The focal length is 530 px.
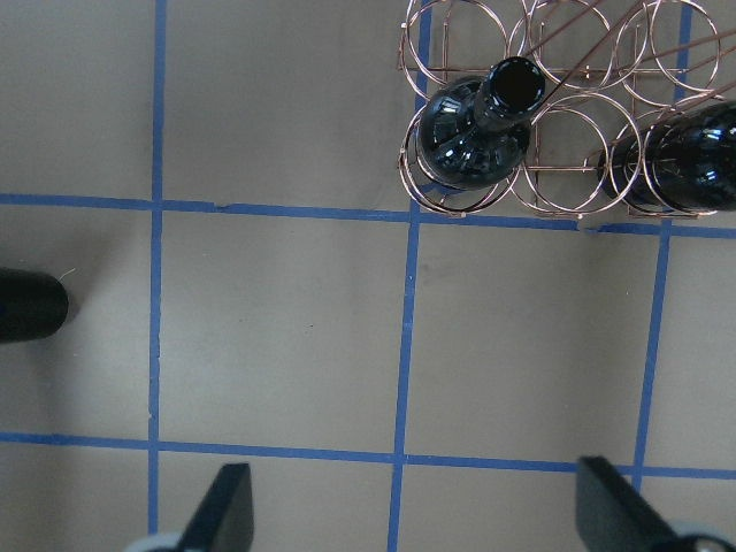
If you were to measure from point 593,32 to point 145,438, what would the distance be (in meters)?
0.58

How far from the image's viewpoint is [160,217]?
1.656 ft

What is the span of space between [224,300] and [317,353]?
10.3 cm

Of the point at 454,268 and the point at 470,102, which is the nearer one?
the point at 470,102

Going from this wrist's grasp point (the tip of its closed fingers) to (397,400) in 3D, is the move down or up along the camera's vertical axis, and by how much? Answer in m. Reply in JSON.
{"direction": "down", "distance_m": 0.066}

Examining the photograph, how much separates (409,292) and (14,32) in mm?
440

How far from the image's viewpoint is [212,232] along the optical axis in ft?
1.66

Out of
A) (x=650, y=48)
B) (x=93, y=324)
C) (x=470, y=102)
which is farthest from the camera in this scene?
(x=93, y=324)

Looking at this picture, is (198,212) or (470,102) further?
(198,212)

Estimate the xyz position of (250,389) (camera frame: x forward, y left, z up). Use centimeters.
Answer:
(52.3, 12.3, -11.5)

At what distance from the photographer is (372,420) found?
1.723ft

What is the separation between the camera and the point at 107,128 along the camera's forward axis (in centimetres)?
49.6

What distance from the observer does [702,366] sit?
51.5 cm

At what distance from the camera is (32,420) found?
52.9 centimetres

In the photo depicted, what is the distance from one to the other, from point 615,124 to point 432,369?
286 mm

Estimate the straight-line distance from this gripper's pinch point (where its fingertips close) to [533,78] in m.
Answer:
0.18

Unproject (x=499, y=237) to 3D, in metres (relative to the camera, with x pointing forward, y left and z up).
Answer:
(0.503, -0.118, 0.033)

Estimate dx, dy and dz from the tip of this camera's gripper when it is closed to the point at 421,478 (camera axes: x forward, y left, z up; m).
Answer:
(0.372, -0.036, -0.147)

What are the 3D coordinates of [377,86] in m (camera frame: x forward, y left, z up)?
(0.489, -0.003, 0.171)

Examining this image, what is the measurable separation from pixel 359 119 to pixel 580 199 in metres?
0.22

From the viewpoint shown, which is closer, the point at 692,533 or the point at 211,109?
the point at 211,109

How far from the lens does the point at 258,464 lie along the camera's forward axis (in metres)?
0.53

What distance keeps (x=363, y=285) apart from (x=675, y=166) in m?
0.28

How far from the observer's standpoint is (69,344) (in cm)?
52.0

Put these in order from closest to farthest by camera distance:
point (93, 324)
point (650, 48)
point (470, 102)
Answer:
point (470, 102)
point (650, 48)
point (93, 324)

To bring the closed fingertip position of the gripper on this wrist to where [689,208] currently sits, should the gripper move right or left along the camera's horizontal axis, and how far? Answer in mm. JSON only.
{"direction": "right", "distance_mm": 213}

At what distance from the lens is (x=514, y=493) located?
1.745 ft
